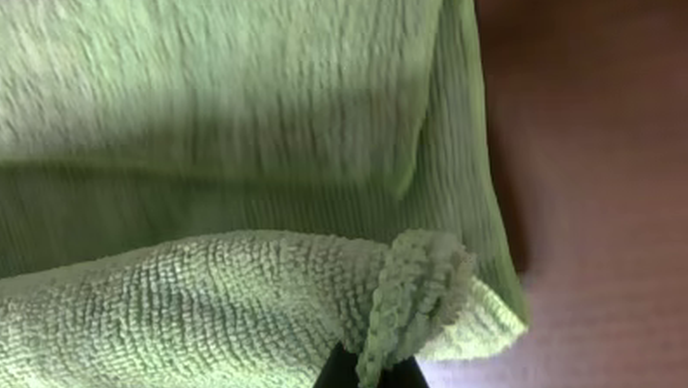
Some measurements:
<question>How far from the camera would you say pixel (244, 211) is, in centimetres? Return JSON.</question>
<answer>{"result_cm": 16.3}</answer>
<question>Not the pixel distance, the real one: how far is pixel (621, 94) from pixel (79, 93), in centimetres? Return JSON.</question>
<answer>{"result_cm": 15.0}</answer>
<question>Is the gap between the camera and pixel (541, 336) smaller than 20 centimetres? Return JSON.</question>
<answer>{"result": true}</answer>
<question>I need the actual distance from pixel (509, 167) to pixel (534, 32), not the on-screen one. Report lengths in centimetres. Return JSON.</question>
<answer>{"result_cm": 3.6}</answer>
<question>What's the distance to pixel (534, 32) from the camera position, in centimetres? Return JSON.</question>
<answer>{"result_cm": 14.2}</answer>
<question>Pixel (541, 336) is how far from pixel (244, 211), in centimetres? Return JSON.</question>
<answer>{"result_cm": 9.2}</answer>
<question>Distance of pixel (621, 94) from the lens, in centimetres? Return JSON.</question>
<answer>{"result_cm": 14.0}</answer>
